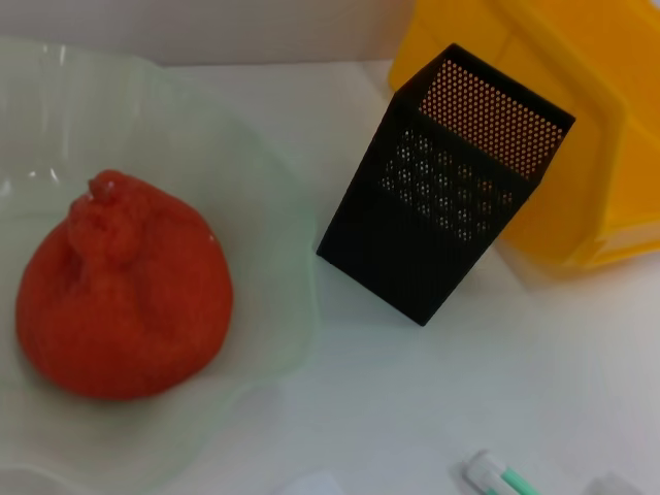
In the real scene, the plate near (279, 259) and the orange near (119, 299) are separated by 8.8 cm, point to point.
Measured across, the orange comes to 8.0 cm.
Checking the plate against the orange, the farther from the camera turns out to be the plate.
